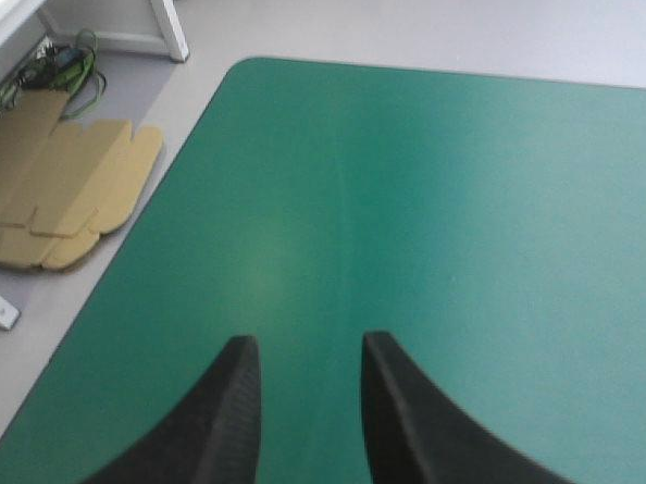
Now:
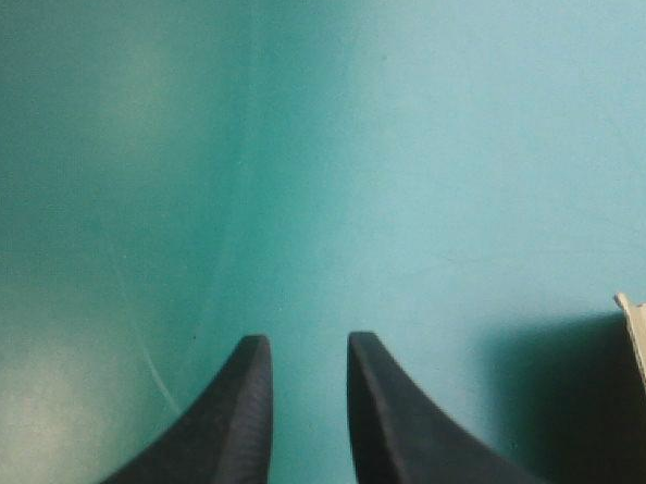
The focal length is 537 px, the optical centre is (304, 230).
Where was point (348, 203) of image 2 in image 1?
hidden
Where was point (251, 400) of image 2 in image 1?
on the gripper
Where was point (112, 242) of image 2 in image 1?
hidden
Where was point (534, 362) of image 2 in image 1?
out of view
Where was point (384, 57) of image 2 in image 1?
[450, 270]
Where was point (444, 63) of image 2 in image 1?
[503, 276]
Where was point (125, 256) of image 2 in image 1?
hidden
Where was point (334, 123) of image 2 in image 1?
[407, 324]
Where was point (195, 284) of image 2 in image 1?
[284, 462]
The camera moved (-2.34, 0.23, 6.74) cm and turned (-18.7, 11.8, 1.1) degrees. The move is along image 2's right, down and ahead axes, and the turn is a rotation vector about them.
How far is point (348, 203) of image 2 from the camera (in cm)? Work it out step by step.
Match in image 1: hidden, so can't triangulate
Depth by eye ≈ 28.5 cm
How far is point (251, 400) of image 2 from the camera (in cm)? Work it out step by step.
Match in image 1: it moves with the camera, so can't triangulate
Depth by eye ≈ 8.9 cm
